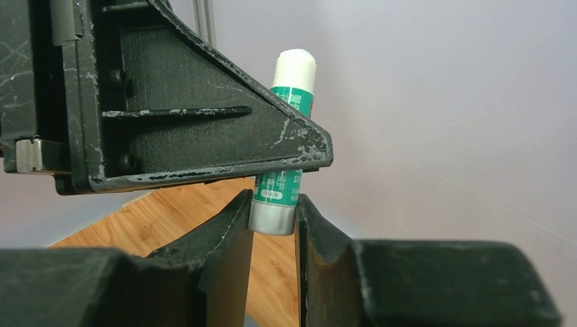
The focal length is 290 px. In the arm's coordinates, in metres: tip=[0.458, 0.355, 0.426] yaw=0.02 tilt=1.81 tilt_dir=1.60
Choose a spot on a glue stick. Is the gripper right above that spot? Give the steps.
Glue stick: at (277, 185)
Spot straight below the gripper: (273, 197)
Offset right in the picture ~ 0.002 m
Offset up in the picture ~ -0.022 m (measured in the arm's xy plane; from this camera angle, the point appears above the landing spot)
Picture right, in the arm's axes = (cos(yaw), sin(yaw)) = (cos(0.02), sin(0.02)) = (1.000, 0.020)
Picture up, in the arm's axes = (-sin(yaw), cos(yaw)) = (-0.020, 1.000)
Move = offset right * picture right + offset up * picture up = 0.002 * (1.000, 0.020) + (-0.022) * (-0.020, 1.000) = (0.002, -0.022) m
Goal = tip + move = (0.458, 0.355) + (0.002, -0.022) = (0.460, 0.333) m
Length of the move = sqrt(0.002**2 + (-0.022)**2) = 0.022 m
Lined up (within 0.02 m)? 0.022 >= 0.02, so no
